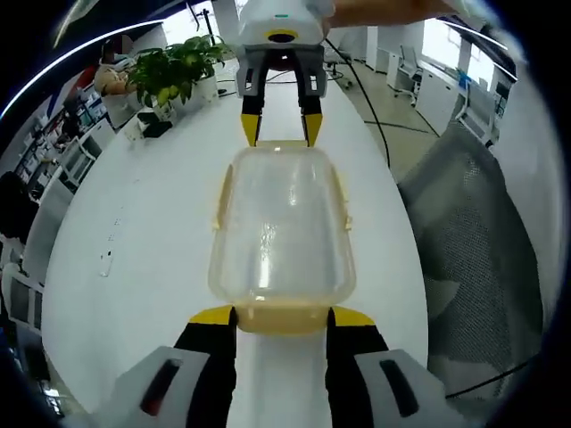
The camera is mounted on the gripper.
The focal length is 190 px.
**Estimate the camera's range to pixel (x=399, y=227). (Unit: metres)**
Its depth is about 0.257 m.

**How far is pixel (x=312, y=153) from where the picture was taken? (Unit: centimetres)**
Close to 20.9 cm.

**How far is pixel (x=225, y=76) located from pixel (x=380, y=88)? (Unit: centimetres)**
Around 308.2 cm, point to point.

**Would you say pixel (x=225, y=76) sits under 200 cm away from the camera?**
yes

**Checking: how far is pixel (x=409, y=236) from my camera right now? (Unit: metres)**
0.248 m, roughly.

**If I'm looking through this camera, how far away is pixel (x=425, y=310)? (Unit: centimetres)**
Its depth is about 18.7 cm.

